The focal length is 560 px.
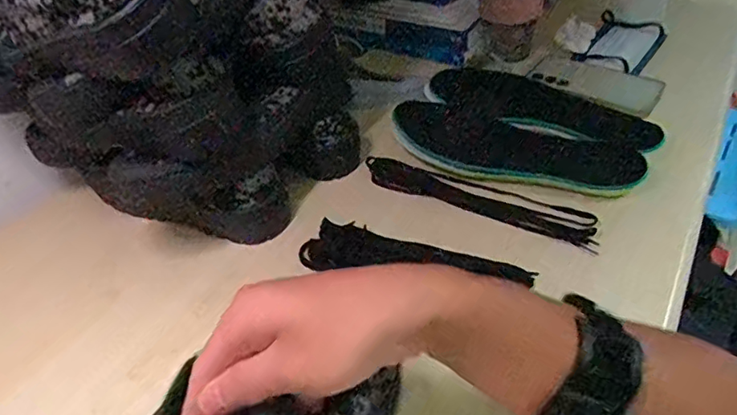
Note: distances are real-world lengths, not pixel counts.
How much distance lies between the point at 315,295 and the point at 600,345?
15.4 cm

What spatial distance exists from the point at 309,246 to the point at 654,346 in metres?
0.296

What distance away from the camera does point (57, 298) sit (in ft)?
1.616

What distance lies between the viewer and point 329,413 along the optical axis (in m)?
0.306

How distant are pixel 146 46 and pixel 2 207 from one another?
259 millimetres

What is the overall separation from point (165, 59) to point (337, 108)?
17.1 cm

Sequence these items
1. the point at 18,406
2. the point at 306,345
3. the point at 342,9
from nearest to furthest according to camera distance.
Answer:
1. the point at 306,345
2. the point at 18,406
3. the point at 342,9

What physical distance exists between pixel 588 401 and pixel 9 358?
0.425 metres

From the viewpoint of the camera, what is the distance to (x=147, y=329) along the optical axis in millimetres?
454

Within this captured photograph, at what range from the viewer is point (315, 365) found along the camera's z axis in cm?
26.3

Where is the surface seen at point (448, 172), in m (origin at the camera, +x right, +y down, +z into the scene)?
(0.083, -0.036, 0.575)

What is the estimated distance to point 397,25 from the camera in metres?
0.770

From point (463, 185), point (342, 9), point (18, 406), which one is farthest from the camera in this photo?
point (342, 9)

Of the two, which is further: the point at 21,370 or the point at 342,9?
the point at 342,9

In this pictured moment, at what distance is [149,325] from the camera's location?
457mm

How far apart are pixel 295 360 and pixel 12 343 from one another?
0.318 meters

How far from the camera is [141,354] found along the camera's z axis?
43.7 cm

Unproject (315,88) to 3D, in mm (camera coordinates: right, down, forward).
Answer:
(-50, -112, 528)

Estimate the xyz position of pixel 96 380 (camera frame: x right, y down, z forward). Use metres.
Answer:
(-0.199, 0.127, 0.428)

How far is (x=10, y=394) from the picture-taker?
0.430m

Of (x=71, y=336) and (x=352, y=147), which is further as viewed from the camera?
(x=352, y=147)

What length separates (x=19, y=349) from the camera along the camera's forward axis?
459 mm

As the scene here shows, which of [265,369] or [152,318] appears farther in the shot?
[152,318]
